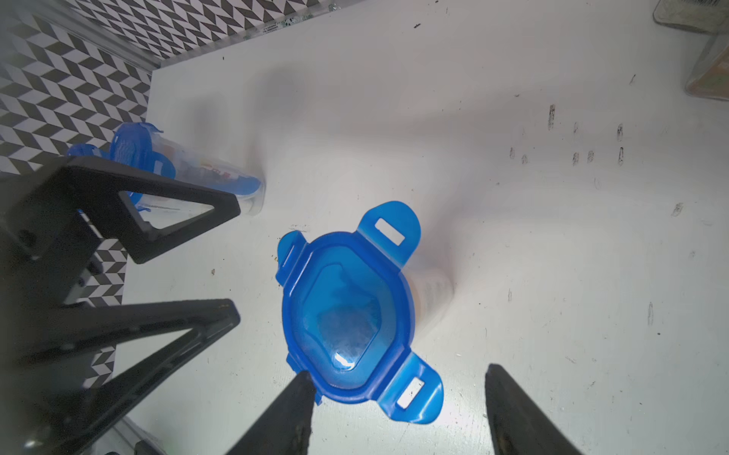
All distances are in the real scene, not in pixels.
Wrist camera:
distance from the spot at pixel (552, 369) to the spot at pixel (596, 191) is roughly 14.5 cm
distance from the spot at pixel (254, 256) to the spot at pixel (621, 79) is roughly 45.5 cm
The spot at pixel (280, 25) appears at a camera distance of 41.0 cm.
